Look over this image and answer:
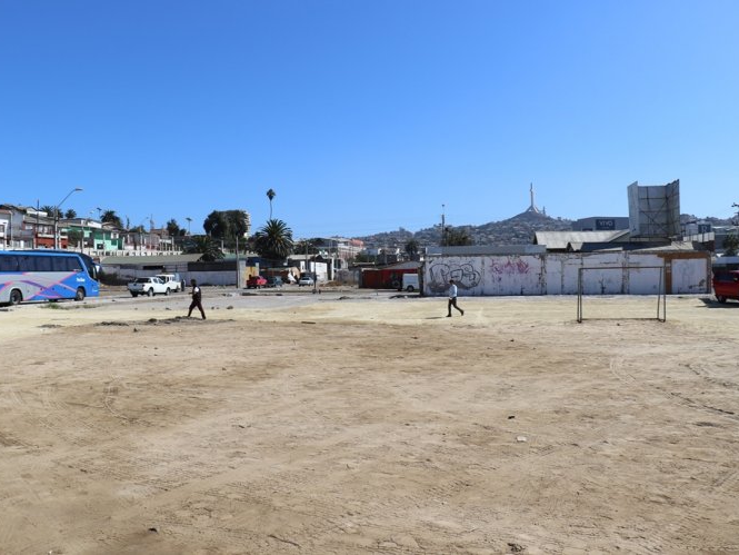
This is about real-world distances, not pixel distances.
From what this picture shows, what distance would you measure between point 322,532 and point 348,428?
110 inches

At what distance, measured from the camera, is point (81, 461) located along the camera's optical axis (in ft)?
18.9

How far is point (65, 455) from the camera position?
593 cm

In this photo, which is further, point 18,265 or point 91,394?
point 18,265

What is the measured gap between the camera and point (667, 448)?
19.7 feet

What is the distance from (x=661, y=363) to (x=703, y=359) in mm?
1073

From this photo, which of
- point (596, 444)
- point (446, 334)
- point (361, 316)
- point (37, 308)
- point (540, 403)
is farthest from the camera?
point (37, 308)

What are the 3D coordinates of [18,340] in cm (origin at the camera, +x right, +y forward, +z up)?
(-958, 1614, -173)

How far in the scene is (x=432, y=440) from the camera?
6.40 m

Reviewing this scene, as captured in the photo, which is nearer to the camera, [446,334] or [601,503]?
[601,503]

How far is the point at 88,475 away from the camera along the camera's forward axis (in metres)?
5.33

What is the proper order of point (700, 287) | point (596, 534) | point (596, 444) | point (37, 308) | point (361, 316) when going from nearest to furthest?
point (596, 534)
point (596, 444)
point (361, 316)
point (37, 308)
point (700, 287)

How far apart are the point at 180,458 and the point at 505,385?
5464 mm

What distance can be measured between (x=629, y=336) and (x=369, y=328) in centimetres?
794

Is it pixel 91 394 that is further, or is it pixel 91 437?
pixel 91 394

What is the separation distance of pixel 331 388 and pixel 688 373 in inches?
248

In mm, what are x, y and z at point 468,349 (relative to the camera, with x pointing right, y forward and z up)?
(2329, 13962, -1703)

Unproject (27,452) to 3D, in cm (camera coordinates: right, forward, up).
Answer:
(-350, 605, -179)

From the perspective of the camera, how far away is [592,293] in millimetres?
42529

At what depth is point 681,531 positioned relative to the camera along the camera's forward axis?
4.14m

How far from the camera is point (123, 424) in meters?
7.17

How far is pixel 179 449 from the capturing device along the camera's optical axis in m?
6.12

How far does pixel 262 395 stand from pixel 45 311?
2418cm
